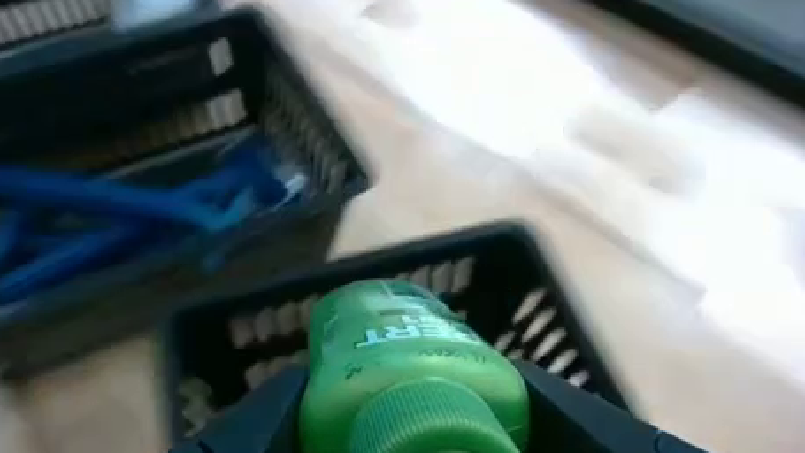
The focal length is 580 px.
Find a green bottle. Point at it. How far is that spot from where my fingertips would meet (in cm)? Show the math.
Where the fingertips would meet: pixel (419, 393), depth ≈ 10.9 cm
Green bottle: pixel (414, 399), depth ≈ 7.7 cm
Ahead = object depth - fingertip depth = 7.7 - 10.9 = -3.2 cm
Right of the fingertips ≈ -0.4 cm
Down from the fingertips ≈ -0.5 cm
Distance = sqrt(ahead^2 + right^2 + down^2) = sqrt((-3.2)^2 + (-0.4)^2 + (-0.5)^2) = 3.3 cm
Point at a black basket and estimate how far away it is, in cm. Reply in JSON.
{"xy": [131, 105], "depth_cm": 23.8}
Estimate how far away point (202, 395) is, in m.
0.163
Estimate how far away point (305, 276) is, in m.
0.160
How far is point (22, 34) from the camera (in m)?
0.295
